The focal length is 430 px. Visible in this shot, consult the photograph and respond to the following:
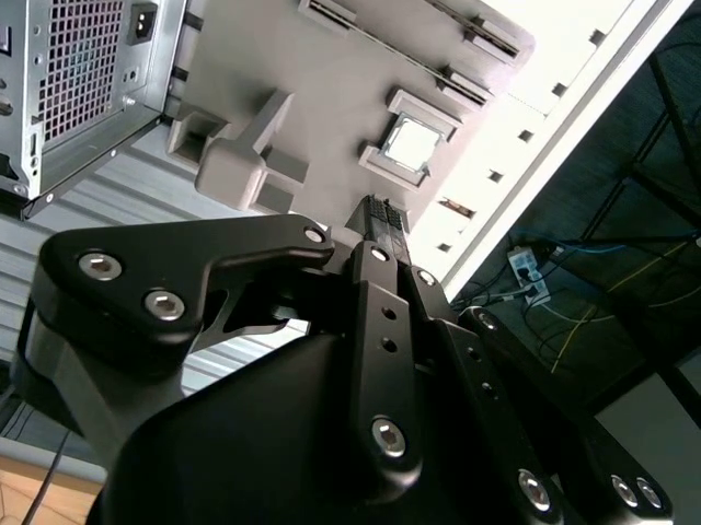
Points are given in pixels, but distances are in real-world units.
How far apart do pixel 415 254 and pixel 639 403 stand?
1645mm

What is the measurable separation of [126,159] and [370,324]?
0.356 m

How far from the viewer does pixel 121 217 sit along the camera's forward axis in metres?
0.402

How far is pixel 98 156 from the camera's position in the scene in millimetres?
257

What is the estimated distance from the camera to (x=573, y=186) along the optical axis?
1.244 m

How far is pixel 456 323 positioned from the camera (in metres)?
0.117

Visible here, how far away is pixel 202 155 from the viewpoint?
32.6 centimetres

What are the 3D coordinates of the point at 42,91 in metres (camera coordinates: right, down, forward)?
(-0.148, -0.082, 0.207)

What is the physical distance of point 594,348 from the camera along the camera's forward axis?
155.7 centimetres

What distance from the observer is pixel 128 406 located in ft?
0.215

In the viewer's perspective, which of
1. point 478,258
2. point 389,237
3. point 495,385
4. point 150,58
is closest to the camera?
point 495,385

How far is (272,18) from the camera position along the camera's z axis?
11.89 inches

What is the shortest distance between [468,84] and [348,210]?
0.140 meters

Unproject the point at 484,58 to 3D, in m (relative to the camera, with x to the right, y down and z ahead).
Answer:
(0.098, -0.146, 0.311)

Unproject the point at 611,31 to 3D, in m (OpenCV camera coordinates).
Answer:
(0.187, -0.163, 0.305)

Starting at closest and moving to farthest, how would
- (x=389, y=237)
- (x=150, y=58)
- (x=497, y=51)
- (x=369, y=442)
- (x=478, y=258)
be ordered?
(x=369, y=442) → (x=389, y=237) → (x=497, y=51) → (x=150, y=58) → (x=478, y=258)

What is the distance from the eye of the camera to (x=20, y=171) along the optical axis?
19.3 centimetres

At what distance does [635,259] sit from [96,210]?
1486 millimetres

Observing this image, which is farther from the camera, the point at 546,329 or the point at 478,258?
the point at 546,329

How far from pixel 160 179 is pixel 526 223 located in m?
1.173

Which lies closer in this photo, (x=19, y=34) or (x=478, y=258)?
(x=19, y=34)

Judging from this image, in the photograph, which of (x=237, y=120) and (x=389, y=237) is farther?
(x=237, y=120)

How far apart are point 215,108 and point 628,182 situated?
1.266 m
